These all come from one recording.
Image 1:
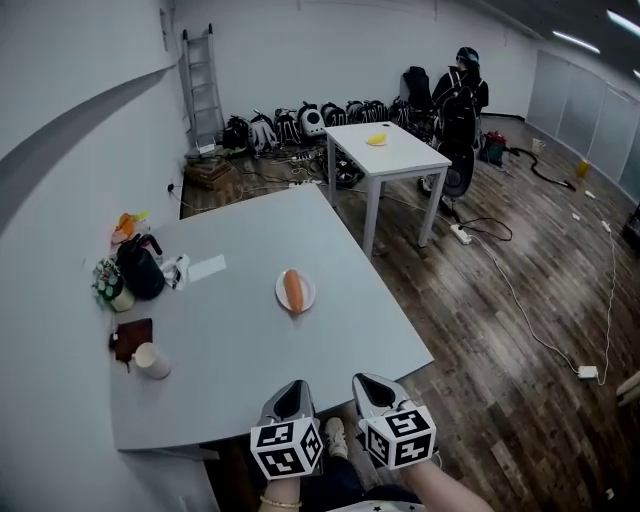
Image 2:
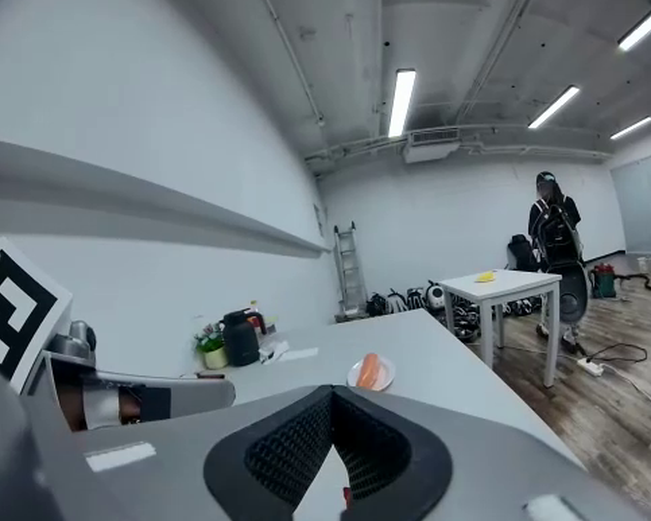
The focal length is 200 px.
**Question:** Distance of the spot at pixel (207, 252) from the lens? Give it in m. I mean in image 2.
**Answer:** 1.03

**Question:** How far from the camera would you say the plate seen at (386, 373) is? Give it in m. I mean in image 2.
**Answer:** 0.48

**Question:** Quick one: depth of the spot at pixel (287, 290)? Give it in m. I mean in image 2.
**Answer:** 1.94

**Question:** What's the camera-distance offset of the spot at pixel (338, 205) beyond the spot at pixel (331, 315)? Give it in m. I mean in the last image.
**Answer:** 1.07

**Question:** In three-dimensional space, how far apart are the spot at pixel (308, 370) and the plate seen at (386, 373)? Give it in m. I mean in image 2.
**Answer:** 0.27

